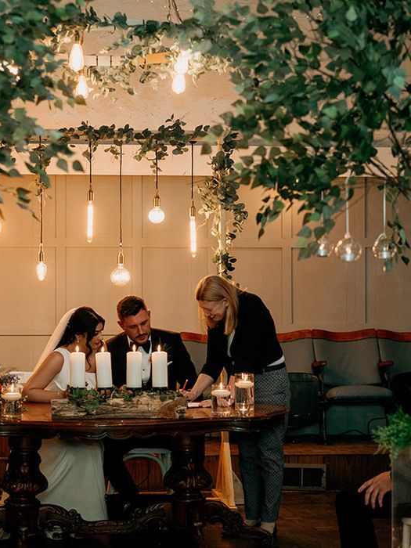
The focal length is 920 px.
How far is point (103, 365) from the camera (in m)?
5.000
